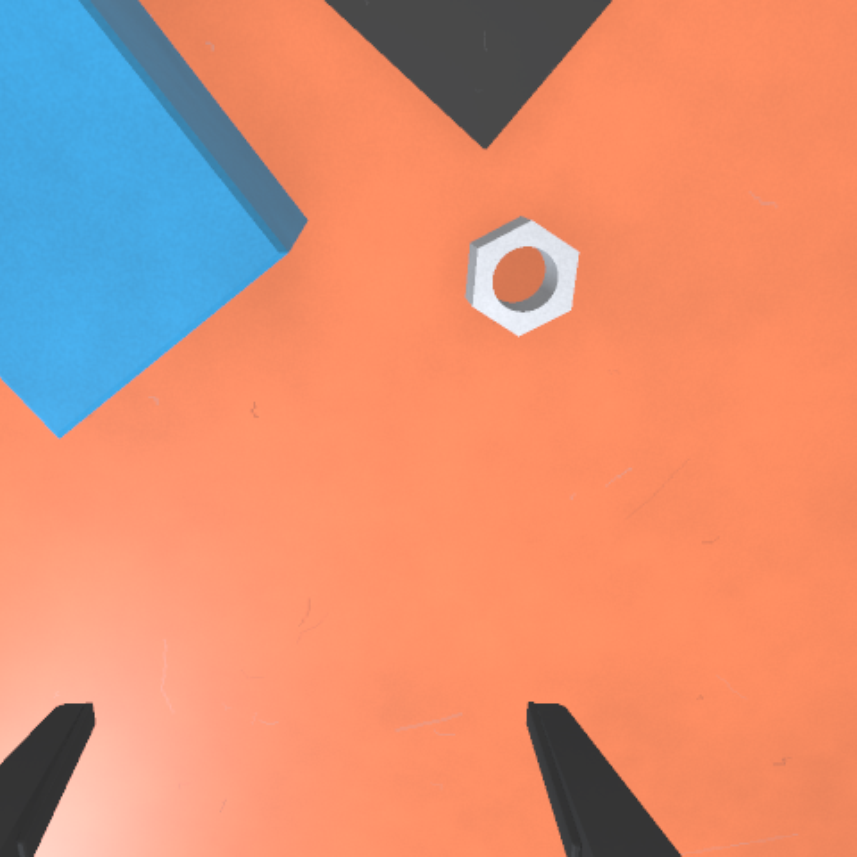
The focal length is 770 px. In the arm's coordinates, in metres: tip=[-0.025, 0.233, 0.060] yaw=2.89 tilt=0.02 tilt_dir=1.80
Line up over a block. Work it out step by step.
Block: pixel (29, 175)
Where the gripper would land: (324, 487)
Gap right in the picture ~ -0.048 m
Gap up in the picture ~ 0.093 m
Picture right, in the arm's axes = (cos(yaw), sin(yaw)) = (cos(2.89), sin(2.89)) = (-0.969, 0.249)
Picture up, in the arm's axes = (-sin(yaw), cos(yaw)) = (-0.249, -0.969)
Move = gap right * picture right + gap up * picture up = -0.048 * (-0.969, 0.249) + 0.093 * (-0.249, -0.969) = (0.023, -0.102) m
New position = tip + move = (-0.025, 0.233) + (0.023, -0.102) = (-0.002, 0.131) m
Length of the move = sqrt(0.023**2 + (-0.102)**2) = 0.105 m
Lined up before the move (within 0.02 m)? 0.105 >= 0.02, so no
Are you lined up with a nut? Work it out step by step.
Nut: pixel (550, 288)
Where the gripper would land: (324, 487)
Gap right in the picture ~ 0.061 m
Gap up in the picture ~ 0.061 m
Picture right, in the arm's axes = (cos(yaw), sin(yaw)) = (cos(2.89), sin(2.89)) = (-0.969, 0.249)
Picture up, in the arm's axes = (-sin(yaw), cos(yaw)) = (-0.249, -0.969)
Move = gap right * picture right + gap up * picture up = 0.061 * (-0.969, 0.249) + 0.061 * (-0.249, -0.969) = (-0.074, -0.044) m
New position = tip + move = (-0.025, 0.233) + (-0.074, -0.044) = (-0.099, 0.189) m
Length of the move = sqrt((-0.074)**2 + (-0.044)**2) = 0.086 m
Lined up (within 0.02 m)? 0.086 >= 0.02, so no
